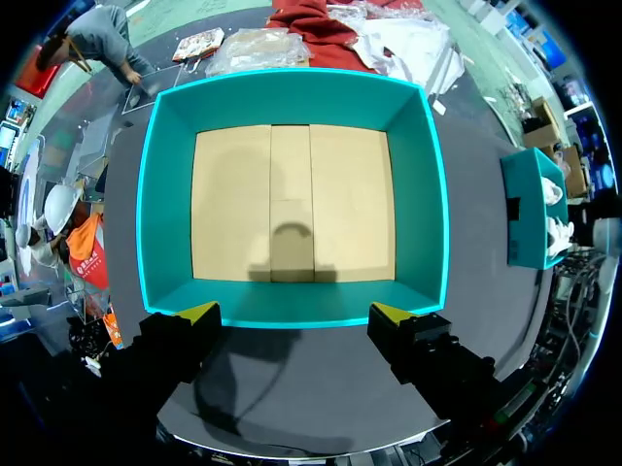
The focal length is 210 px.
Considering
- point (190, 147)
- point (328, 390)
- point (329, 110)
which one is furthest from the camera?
point (328, 390)

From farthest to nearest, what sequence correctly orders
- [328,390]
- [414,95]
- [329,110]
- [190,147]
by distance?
[328,390] → [190,147] → [329,110] → [414,95]

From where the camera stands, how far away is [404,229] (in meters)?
0.299

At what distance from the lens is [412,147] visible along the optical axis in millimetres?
252

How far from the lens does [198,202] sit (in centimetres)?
32.4

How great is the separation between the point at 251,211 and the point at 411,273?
10.64 inches

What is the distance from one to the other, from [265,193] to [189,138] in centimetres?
17.7

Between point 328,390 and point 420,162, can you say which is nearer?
point 420,162

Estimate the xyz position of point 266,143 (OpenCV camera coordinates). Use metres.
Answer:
(-0.061, -0.149, 0.324)

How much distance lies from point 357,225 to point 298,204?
0.101 m

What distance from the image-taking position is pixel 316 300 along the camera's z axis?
0.830 feet

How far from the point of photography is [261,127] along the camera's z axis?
323 mm

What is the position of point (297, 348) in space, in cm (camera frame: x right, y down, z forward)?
(-0.8, 21.5, 33.4)

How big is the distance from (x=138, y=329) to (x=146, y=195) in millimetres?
355

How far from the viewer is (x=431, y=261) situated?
22.6 centimetres

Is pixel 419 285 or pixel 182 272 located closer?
pixel 419 285

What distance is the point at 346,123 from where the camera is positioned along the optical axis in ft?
1.045

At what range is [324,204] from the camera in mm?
330

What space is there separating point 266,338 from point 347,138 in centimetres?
38.4

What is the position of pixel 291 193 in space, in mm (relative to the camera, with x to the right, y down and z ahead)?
(-19, -60, 329)

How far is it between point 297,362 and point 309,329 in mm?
79

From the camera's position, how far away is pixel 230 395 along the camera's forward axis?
13.00 inches
